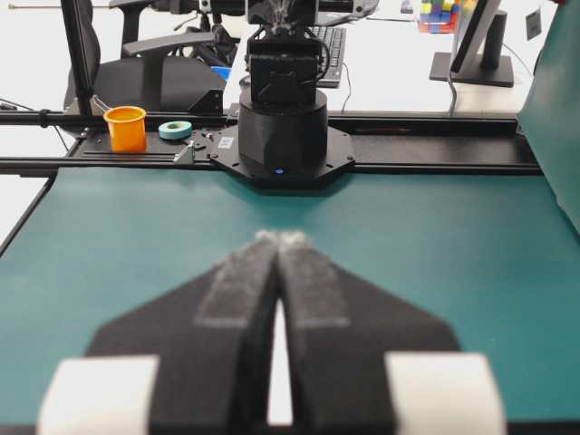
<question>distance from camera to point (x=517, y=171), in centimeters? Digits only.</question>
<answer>85.2</answer>
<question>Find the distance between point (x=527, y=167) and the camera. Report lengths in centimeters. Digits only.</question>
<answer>86.1</answer>
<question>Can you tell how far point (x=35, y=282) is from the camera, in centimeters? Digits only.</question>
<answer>61.9</answer>
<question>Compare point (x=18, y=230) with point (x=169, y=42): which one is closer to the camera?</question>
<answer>point (x=18, y=230)</answer>
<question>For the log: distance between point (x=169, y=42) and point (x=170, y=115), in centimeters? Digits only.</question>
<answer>69.6</answer>
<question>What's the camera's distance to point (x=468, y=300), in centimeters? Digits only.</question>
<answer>60.1</answer>
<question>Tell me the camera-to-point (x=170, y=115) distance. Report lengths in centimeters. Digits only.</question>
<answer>97.7</answer>
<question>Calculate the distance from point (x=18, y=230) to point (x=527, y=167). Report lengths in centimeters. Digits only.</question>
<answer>69.8</answer>
